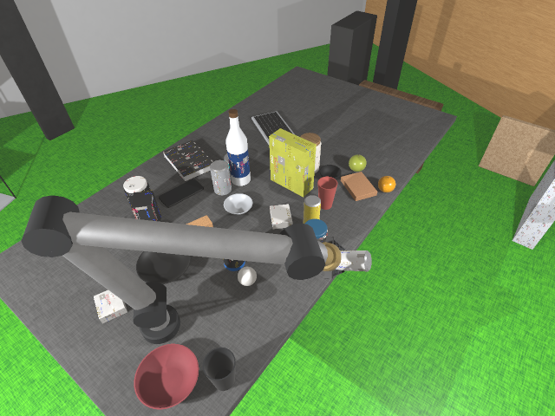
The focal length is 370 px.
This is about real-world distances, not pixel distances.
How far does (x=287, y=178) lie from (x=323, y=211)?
0.186 m

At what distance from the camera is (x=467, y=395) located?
144.4 cm

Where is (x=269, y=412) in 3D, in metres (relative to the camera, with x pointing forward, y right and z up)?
(1.413, -0.031, -0.782)

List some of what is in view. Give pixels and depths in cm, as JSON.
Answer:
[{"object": "phone", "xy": [180, 192], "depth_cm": 139.1}, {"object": "bowl", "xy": [166, 376], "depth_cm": 92.5}, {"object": "box", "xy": [358, 186], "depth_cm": 137.9}]

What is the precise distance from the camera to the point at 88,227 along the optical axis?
67.7cm

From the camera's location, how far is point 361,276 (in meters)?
1.838

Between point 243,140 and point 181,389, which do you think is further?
point 243,140

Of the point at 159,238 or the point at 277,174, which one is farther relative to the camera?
the point at 277,174

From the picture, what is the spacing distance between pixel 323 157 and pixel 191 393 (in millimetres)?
1004

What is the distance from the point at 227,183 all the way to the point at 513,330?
4.592ft

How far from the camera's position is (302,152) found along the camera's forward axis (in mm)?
1235

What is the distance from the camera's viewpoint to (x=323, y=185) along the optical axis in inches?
51.66

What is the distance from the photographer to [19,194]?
2.299 metres

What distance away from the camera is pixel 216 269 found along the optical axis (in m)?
1.155

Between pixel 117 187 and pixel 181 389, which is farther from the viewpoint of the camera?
pixel 117 187

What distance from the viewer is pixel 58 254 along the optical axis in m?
0.691

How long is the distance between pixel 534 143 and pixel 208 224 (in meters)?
1.981

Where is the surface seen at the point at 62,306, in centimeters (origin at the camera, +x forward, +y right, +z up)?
(107.3, -62.4, -28.5)
